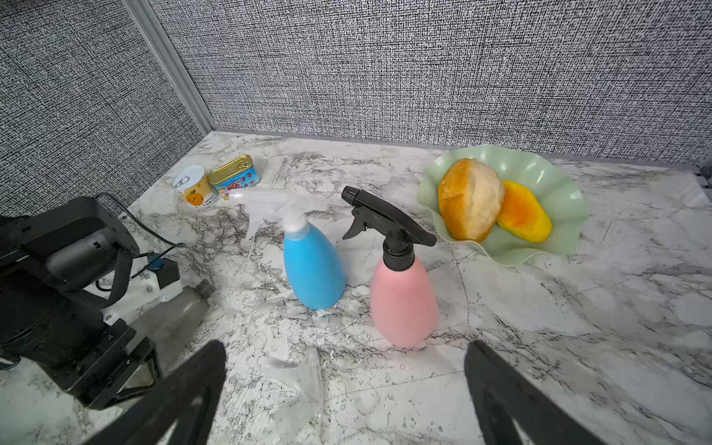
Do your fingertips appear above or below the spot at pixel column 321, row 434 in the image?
above

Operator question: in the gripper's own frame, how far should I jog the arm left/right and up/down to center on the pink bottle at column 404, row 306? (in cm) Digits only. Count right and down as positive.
[6.1, 11.7]

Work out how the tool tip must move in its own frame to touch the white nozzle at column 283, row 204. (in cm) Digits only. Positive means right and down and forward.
[-7.3, 2.4, 18.7]

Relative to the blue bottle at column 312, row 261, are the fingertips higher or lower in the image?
lower

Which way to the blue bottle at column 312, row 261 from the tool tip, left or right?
left

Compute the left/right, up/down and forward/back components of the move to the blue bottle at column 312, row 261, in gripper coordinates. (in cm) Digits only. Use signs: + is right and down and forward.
[-4.6, 10.2, 19.6]

